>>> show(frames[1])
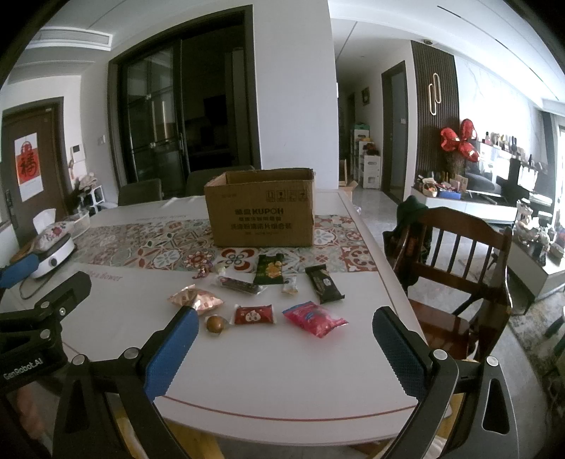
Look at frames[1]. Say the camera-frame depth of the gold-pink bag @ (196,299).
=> I'd estimate 0.297m.
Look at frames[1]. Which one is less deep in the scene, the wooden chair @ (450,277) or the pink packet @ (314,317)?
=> the pink packet
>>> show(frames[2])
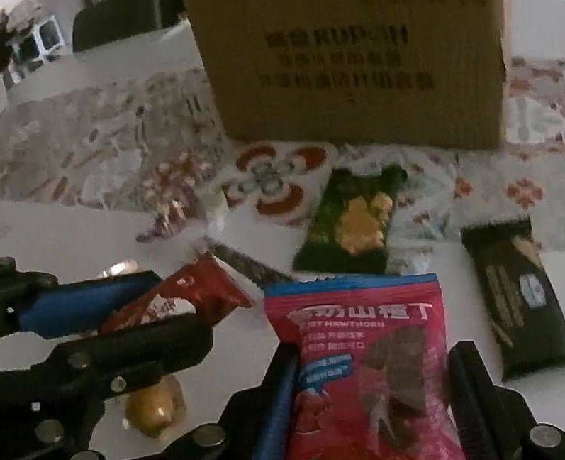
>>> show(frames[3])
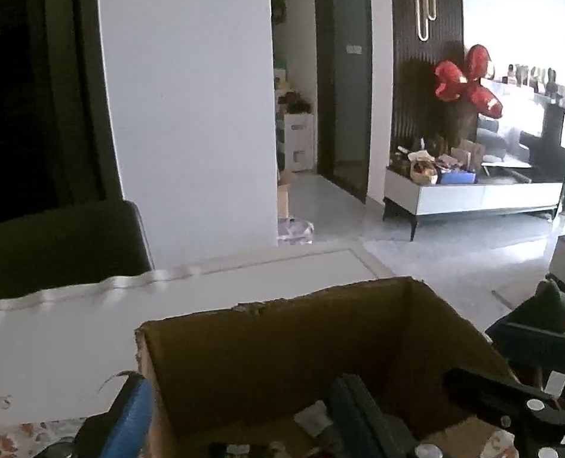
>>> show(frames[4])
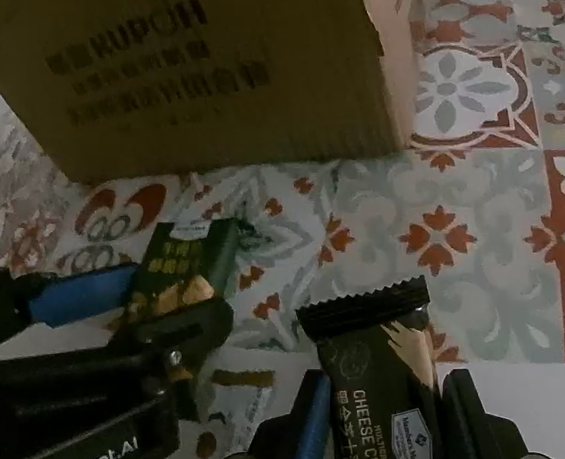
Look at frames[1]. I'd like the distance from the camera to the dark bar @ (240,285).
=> Estimated at 0.354m.
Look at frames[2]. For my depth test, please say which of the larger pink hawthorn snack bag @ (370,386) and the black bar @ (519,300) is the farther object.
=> The black bar is the farther one.
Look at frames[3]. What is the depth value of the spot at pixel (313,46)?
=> It's roughly 3.228m from the lens.
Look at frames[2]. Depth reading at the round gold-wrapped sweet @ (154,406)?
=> The depth is 0.191m.
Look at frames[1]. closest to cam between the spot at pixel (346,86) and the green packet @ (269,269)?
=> Pretty sure it's the green packet @ (269,269).
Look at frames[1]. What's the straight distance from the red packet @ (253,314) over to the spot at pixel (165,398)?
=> The distance is about 0.173m.
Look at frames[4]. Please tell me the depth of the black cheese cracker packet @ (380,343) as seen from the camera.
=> About 0.119m.
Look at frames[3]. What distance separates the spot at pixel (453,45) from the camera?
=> It's roughly 2.251m from the lens.
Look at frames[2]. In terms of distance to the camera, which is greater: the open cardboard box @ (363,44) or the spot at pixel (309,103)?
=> The spot at pixel (309,103), by depth.
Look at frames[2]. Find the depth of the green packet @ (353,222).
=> Roughly 0.248m.
